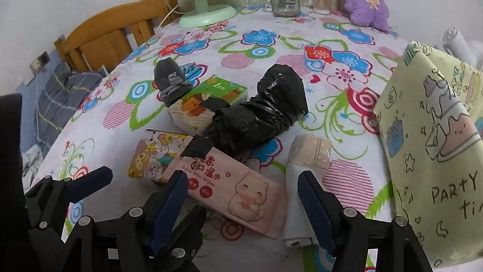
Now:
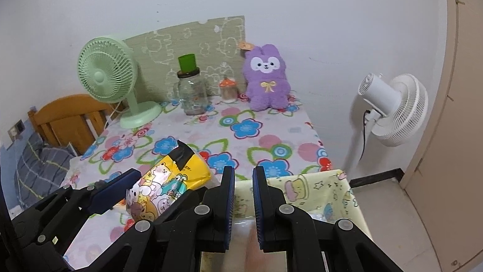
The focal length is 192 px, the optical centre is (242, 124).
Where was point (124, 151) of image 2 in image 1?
[194, 44]
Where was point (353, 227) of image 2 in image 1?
on the gripper
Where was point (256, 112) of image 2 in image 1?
[359, 26]
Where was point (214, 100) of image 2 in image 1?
[302, 10]
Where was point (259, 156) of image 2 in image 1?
[388, 63]
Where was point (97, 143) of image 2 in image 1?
[148, 43]
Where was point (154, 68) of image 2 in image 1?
out of view
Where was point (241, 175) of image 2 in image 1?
[381, 76]
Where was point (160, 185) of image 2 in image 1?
moved
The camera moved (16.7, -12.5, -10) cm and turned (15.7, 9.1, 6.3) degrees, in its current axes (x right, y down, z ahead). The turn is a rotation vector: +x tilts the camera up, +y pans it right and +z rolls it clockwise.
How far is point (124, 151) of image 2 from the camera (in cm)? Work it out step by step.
Same point in image 1: (194, 44)
Lens distortion: too large to triangulate
Depth by eye ≈ 46.9 cm
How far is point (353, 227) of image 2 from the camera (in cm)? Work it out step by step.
Same point in image 1: it moves with the camera, so can't triangulate
Depth by eye ≈ 6.2 cm
